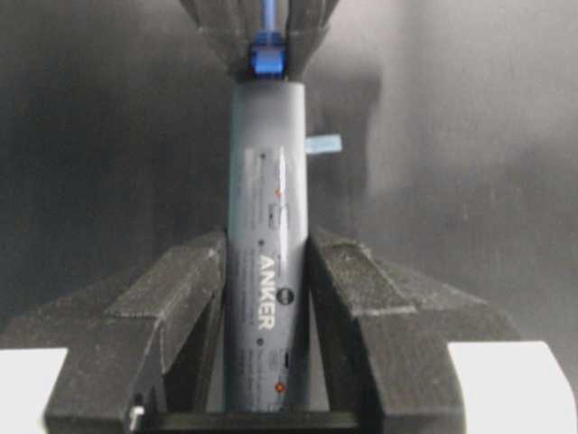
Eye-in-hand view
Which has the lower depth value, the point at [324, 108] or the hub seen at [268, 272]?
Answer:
The hub seen at [268, 272].
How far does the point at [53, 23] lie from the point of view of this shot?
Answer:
Approximately 0.209 m.
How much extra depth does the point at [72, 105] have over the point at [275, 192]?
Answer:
Approximately 0.055 m.
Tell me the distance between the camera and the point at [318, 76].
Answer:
Approximately 0.209 m.
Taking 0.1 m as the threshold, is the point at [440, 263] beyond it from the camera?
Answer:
Yes.
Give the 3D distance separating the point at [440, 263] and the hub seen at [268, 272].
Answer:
Approximately 0.083 m.
